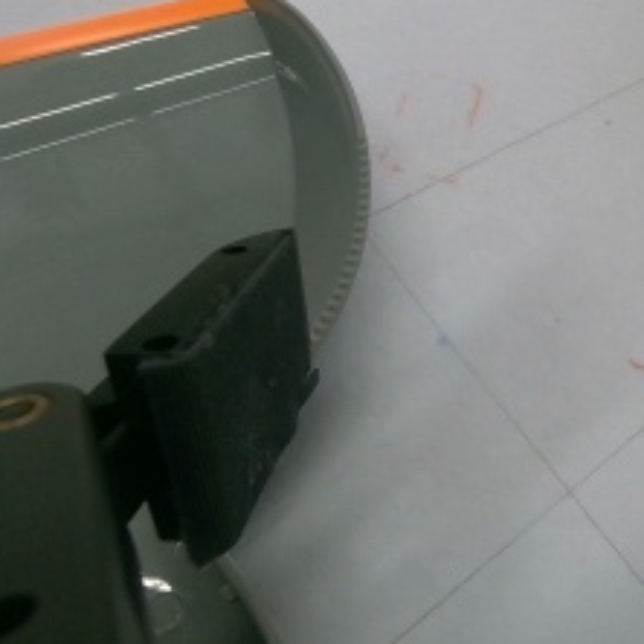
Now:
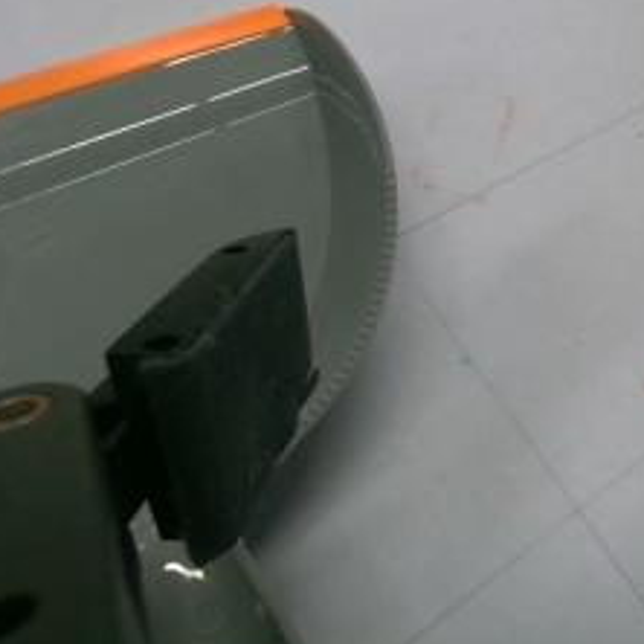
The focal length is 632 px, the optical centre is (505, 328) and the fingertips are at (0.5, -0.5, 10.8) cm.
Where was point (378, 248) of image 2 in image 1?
[348, 232]
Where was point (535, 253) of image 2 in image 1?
[510, 233]
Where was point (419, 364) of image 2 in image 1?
[393, 344]
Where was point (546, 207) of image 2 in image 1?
[520, 189]
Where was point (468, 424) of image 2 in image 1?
[448, 406]
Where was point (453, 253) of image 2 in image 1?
[426, 234]
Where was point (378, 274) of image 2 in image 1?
[346, 257]
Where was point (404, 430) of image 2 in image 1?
[380, 413]
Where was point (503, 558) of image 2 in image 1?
[493, 545]
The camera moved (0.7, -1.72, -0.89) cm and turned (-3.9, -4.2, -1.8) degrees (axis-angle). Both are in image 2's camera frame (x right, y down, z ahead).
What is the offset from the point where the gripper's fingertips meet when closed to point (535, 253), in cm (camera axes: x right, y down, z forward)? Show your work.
Match in image 1: (510, 233)
Lens distortion: small
Corrected for the turn = (510, 233) rotated by (3.9, 4.2, 1.8) degrees = (561, 189)
Shift in y = 189 - 253 = -64 px
Pixels from centre = 189 - 328 = -139 px
Depth = (focal length * move down - pixels from centre * move ahead) / shift = (632 * (-1.72) - (-139) * (-0.89)) / (-64) = (-1087.04 - 123.71) / (-64) = -1210.75 / (-64) = 18.9 cm
Right of the camera = (x - centre x) * depth / focal length = (535 - 505) * 18.9 / 632 = 0.9 cm
Down from the camera = (y - centre y) * depth / focal length = (253 - 328) * 18.9 / 632 = -2.2 cm
Offset = (right, down, depth) - fingertips = (0.9, -2.2, 18.9) - (0.5, -0.5, 10.8) = (0.4, -1.7, 8.1) cm
If I closed now, would that point be between the fingertips? no
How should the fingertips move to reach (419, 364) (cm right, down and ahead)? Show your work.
Match in image 1: (393, 344)
Lens distortion: small
Corrected for the turn = (393, 344) rotated by (3.9, 4.2, 1.8) degrees = (440, 298)
Shift in y = 298 - 364 = -66 px
Pixels from centre = 298 - 328 = -30 px
Depth = (focal length * move down - pixels from centre * move ahead) / shift = (632 * (-1.72) - (-30) * (-0.89)) / (-66) = (-1087.04 - 26.7) / (-66) = -1113.74 / (-66) = 16.9 cm
Right of the camera = (x - centre x) * depth / focal length = (419 - 505) * 16.9 / 632 = -2.3 cm
Down from the camera = (y - centre y) * depth / focal length = (364 - 328) * 16.9 / 632 = 1.0 cm
Offset = (right, down, depth) - fingertips = (-2.3, 1.0, 16.9) - (0.5, -0.5, 10.8) = (-2.8, 1.5, 6.1) cm
If I closed now, would that point be between the fingertips? no
